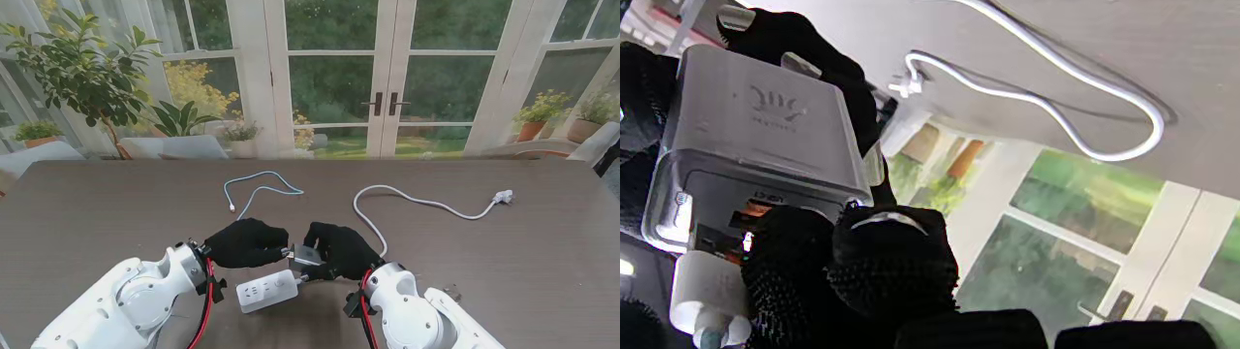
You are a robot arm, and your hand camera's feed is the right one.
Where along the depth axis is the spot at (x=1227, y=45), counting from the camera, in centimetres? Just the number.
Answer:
26.3
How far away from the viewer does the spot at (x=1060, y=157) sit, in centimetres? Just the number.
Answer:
74.0
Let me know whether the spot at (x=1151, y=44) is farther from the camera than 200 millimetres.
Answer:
yes
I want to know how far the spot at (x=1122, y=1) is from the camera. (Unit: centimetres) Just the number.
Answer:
27.7
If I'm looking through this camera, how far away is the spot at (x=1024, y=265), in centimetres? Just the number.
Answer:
70.3
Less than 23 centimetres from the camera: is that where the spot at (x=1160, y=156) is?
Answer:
no
